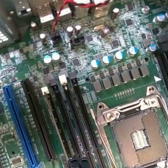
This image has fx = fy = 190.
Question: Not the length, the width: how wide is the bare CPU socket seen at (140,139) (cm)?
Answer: 4.7 centimetres

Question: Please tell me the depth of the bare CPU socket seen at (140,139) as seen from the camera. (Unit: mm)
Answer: 204 millimetres

